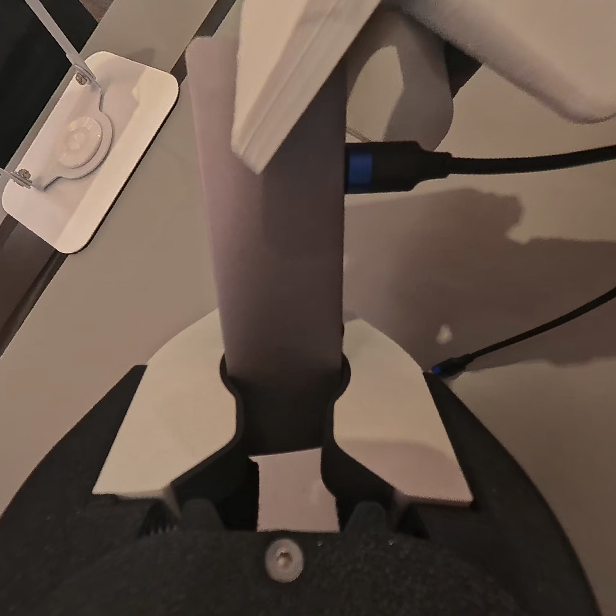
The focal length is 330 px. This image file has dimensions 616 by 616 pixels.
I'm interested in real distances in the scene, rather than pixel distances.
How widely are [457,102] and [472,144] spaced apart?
0.040m

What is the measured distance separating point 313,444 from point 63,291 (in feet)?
1.186

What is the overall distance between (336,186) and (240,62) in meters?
0.030

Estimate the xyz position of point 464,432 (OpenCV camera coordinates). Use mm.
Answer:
(36, 29, 76)

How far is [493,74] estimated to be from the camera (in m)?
0.287

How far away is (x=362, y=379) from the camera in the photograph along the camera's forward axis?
0.293ft

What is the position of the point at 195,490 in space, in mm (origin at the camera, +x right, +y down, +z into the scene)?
(-23, 37, 61)

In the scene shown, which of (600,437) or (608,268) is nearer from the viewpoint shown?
(600,437)

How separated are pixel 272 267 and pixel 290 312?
12mm

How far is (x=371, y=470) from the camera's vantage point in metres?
0.065

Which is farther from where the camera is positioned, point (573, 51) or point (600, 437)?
point (600, 437)

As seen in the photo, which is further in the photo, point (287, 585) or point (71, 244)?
point (71, 244)

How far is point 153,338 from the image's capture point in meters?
0.297

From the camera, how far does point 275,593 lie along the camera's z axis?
4.2cm

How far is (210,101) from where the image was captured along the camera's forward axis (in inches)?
2.65

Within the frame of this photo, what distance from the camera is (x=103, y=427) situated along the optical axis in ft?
0.226

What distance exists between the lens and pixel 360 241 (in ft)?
0.903

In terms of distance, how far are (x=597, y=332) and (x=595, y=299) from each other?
0.021 metres

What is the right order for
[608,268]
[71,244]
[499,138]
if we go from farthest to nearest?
1. [71,244]
2. [499,138]
3. [608,268]

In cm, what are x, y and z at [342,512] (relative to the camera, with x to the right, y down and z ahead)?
(2.4, 14.5, 22.2)

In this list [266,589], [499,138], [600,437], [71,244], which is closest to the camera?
[266,589]

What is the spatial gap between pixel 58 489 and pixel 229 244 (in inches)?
2.35

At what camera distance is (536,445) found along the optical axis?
0.213 m
